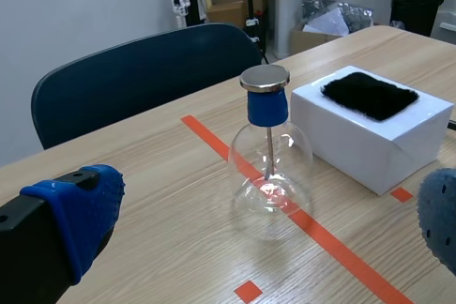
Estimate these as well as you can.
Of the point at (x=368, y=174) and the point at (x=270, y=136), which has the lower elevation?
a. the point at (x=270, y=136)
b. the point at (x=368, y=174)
b. the point at (x=368, y=174)

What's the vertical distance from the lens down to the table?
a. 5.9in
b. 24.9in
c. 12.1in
c. 12.1in

